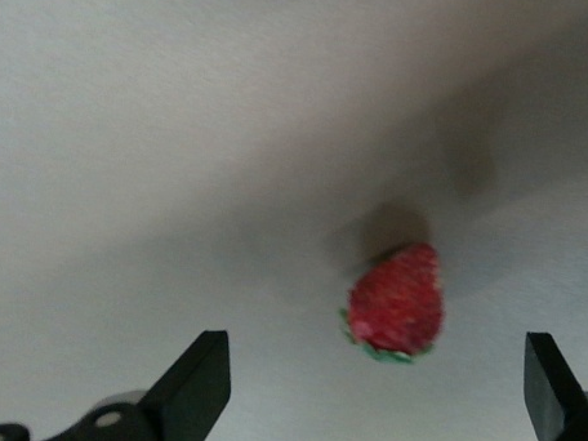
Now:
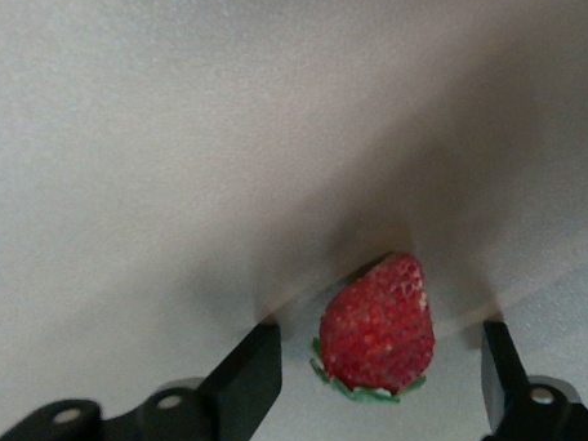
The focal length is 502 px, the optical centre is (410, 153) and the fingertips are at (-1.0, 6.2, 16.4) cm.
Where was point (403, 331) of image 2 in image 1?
[423, 308]
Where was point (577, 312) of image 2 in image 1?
[556, 301]
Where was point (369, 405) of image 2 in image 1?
[390, 364]
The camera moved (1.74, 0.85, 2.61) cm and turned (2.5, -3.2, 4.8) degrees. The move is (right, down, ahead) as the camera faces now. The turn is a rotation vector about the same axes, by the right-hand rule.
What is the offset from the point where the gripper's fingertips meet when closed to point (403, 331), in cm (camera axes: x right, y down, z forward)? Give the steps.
Match in image 1: (423, 308)
Lens distortion: small
With the camera's turn undone = (423, 308) rotated by (-2.5, 3.2, -4.8) degrees = (466, 330)
Disparity in x = 466 - 403 = 63 px
Pixels from centre = 466 - 410 = 56 px
Depth = (focal length * move right - pixels from centre * move ahead) / disparity = (502 * 1.74 - 56 * 2.61) / 63 = (873.48 - 146.16) / 63 = 727.32 / 63 = 11.5 cm
Right of the camera = (x - centre x) * depth / focal length = (403 - 410) * 11.5 / 502 = -0.2 cm
Down from the camera = (y - centre y) * depth / focal length = (331 - 153) * 11.5 / 502 = 4.1 cm
From the fingertips = (right, down, depth) - fingertips = (-0.2, 4.1, 11.5) - (-1.0, 6.2, 16.4) = (0.8, -2.1, -4.9) cm
Would the fingertips close on that exact spot? no
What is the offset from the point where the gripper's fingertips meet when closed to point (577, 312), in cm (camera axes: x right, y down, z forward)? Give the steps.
Match in image 1: (556, 301)
Lens distortion: small
With the camera's turn undone = (556, 301) rotated by (-2.5, 3.2, -4.8) degrees = (602, 314)
Disparity in x = 602 - 577 = 25 px
Pixels from centre = 602 - 410 = 192 px
Depth = (focal length * move right - pixels from centre * move ahead) / disparity = (502 * 1.74 - 192 * 2.61) / 25 = (873.48 - 501.12) / 25 = 372.36 / 25 = 14.9 cm
Right of the camera = (x - centre x) * depth / focal length = (577 - 410) * 14.9 / 502 = 5.0 cm
Down from the camera = (y - centre y) * depth / focal length = (312 - 153) * 14.9 / 502 = 4.7 cm
From the fingertips = (right, down, depth) - fingertips = (5.0, 4.7, 14.9) - (-1.0, 6.2, 16.4) = (6.0, -1.5, -1.5) cm
Would the fingertips close on that exact spot? no
